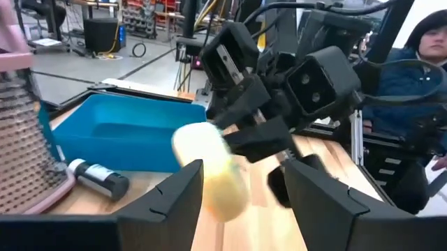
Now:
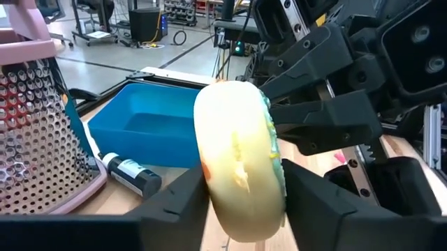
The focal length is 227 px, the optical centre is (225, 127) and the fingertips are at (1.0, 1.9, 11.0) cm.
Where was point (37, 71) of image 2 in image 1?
[9, 81]
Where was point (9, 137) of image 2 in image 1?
out of view
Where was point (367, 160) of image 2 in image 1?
[291, 159]
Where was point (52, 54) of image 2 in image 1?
[28, 65]
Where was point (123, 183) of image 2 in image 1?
[92, 185]
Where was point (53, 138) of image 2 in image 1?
[19, 145]
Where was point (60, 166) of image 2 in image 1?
[25, 172]
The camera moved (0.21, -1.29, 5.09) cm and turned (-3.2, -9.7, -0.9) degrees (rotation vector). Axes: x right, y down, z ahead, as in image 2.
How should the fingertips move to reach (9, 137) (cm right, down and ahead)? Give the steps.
In image 1: out of view, so can't triangulate
Estimated depth ≈ 21.1 cm
Right of the camera ≈ -20.4 cm
Down from the camera ≈ 1.0 cm
Offset = (right, down, depth) - fingertips = (-20.4, 1.0, 21.1) - (1.0, 1.9, 11.0) = (-21.4, -0.9, 10.1) cm
Would closing now pinch that exact spot? no
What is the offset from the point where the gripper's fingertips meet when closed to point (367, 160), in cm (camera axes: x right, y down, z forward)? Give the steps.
In image 1: (291, 159)
Lens distortion: small
Without the rotation = (291, 159) rotated by (3.2, 9.7, 0.9) degrees = (334, 149)
Parallax in x = 334 - 367 = -33 px
Pixels from centre = 334 - 225 = 109 px
Depth = (focal length × move right - pixels from centre × move ahead) / parallax = (227 × 0.21 - 109 × 5.09) / (-33) = (47.67 - 554.81) / (-33) = -507.14 / (-33) = 15.4 cm
Right of the camera = (x - centre x) × depth / focal length = (367 - 225) × 15.4 / 227 = 9.6 cm
Down from the camera = (y - centre y) × depth / focal length = (160 - 127) × 15.4 / 227 = 2.2 cm
Offset = (right, down, depth) - fingertips = (9.6, 2.2, 15.4) - (1.0, 1.9, 11.0) = (8.6, 0.3, 4.4) cm
Would closing now pinch that exact spot? no
